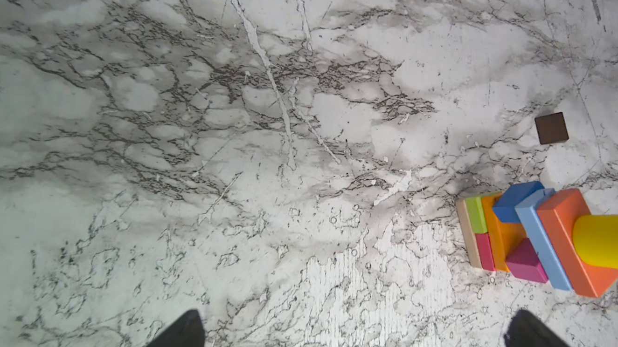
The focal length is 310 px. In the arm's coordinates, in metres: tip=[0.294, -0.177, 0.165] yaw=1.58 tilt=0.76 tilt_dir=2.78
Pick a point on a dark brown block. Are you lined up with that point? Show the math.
Dark brown block: pixel (552, 127)
Spot straight below the gripper: (285, 268)
Offset right in the picture ≈ 0.283 m
Offset up in the picture ≈ 0.127 m
Picture right, in the arm's axes = (cos(yaw), sin(yaw)) = (cos(1.58), sin(1.58)) = (-0.009, 1.000)
Picture up, in the arm's axes = (-sin(yaw), cos(yaw)) = (-1.000, -0.009)
Move = offset right * picture right + offset up * picture up = 0.283 * (-0.009, 1.000) + 0.127 * (-1.000, -0.009) = (-0.130, 0.282) m
Goal = tip + move = (0.294, -0.177) + (-0.130, 0.282) = (0.164, 0.105) m
Length of the move = sqrt((-0.130)^2 + 0.282^2) = 0.311 m
Lined up (within 0.02 m)? 0.311 >= 0.02, so no
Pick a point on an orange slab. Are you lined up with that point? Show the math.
Orange slab: pixel (573, 245)
Spot straight below the gripper: (285, 268)
Offset right in the picture ≈ 0.169 m
Offset up in the picture ≈ 0.016 m
Picture right, in the arm's axes = (cos(yaw), sin(yaw)) = (cos(1.58), sin(1.58)) = (-0.009, 1.000)
Picture up, in the arm's axes = (-sin(yaw), cos(yaw)) = (-1.000, -0.009)
Move = offset right * picture right + offset up * picture up = 0.169 * (-0.009, 1.000) + 0.016 * (-1.000, -0.009) = (-0.018, 0.169) m
Goal = tip + move = (0.294, -0.177) + (-0.018, 0.169) = (0.276, -0.008) m
Length of the move = sqrt((-0.018)^2 + 0.169^2) = 0.170 m
Lined up (within 0.02 m)? 0.170 >= 0.02, so no
